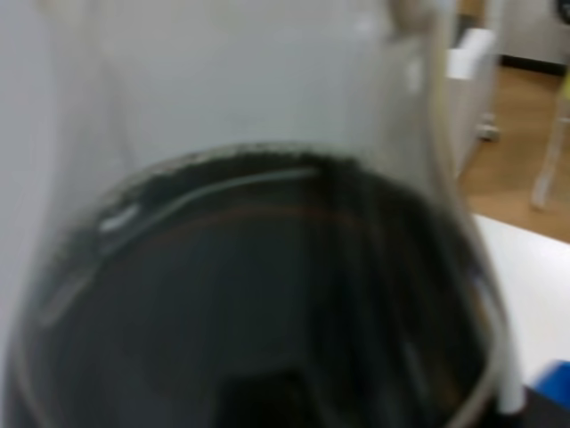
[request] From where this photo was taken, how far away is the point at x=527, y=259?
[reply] 546 mm
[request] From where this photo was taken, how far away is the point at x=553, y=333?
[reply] 472 mm
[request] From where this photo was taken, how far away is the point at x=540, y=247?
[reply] 561 mm
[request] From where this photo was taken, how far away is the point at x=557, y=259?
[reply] 547 mm
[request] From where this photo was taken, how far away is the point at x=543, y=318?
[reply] 485 mm
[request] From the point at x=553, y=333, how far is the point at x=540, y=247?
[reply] 117 mm
